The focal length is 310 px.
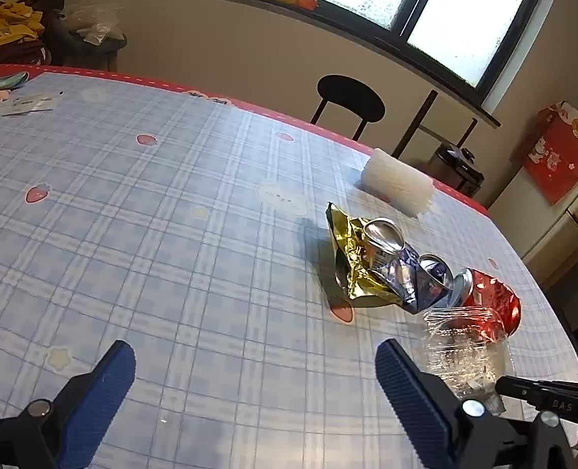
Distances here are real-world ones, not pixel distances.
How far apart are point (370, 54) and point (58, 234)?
134.3cm

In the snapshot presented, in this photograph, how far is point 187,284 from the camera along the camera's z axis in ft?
0.79

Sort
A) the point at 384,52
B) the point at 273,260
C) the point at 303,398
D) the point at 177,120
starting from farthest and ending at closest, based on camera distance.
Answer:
the point at 384,52 > the point at 177,120 > the point at 273,260 > the point at 303,398

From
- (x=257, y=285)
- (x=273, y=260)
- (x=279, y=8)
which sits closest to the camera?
(x=257, y=285)

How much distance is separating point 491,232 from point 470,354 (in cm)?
44.0

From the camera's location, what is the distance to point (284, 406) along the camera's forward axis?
19.8cm

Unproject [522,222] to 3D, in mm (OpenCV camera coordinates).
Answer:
(1379, -104, 1463)

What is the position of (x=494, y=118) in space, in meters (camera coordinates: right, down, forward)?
(1.191, -0.680, 1.424)

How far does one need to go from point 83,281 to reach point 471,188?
1.46m

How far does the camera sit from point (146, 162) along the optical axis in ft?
1.07

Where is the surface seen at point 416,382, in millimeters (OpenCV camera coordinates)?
(40, 44, 83)

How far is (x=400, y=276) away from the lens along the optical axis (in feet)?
1.04

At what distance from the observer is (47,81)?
1.285 feet

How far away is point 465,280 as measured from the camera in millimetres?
322

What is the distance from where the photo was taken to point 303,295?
0.28 metres

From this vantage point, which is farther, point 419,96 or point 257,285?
point 419,96

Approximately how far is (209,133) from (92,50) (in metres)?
0.73

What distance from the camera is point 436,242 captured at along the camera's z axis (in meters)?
0.45

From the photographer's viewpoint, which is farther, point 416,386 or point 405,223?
point 405,223

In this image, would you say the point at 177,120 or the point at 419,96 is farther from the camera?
the point at 419,96

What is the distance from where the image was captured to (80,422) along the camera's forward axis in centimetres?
5.6

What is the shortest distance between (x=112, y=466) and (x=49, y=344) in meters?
0.09

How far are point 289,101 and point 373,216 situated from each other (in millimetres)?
1022
